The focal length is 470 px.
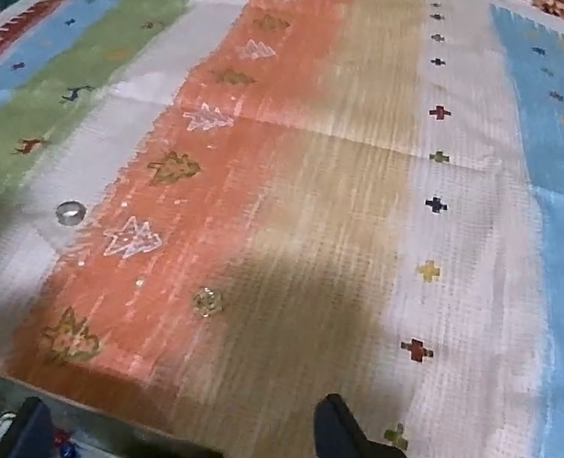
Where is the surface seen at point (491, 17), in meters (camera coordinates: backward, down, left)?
(-0.563, -0.302, -0.306)

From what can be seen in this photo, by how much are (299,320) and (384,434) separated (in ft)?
0.267

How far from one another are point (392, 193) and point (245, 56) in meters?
0.224

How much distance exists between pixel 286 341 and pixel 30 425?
0.180 metres

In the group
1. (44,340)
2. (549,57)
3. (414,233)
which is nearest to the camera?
(44,340)

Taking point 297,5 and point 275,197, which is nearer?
point 275,197

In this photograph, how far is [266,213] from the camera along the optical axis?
313 millimetres

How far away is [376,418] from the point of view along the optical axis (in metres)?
0.221

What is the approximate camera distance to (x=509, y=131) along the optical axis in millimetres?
387

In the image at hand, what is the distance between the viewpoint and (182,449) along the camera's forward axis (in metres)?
0.157

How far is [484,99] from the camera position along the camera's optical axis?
420mm

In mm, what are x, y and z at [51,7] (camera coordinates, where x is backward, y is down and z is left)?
(-586, -351, 324)

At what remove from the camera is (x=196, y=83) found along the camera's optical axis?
41.7 centimetres

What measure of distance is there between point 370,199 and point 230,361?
15.3 centimetres

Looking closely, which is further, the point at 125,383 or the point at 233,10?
the point at 233,10

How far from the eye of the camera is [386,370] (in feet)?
0.788

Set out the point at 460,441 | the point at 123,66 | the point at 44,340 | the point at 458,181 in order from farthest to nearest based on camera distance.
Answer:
the point at 123,66 > the point at 458,181 > the point at 44,340 > the point at 460,441

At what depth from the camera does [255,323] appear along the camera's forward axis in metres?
0.258

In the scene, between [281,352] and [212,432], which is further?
[281,352]

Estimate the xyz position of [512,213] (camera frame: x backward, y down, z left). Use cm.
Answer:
(-32.0, -1.7, -17.4)

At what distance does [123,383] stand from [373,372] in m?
0.135

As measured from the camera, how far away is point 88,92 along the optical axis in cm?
41.3

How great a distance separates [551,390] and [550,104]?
1.064 ft
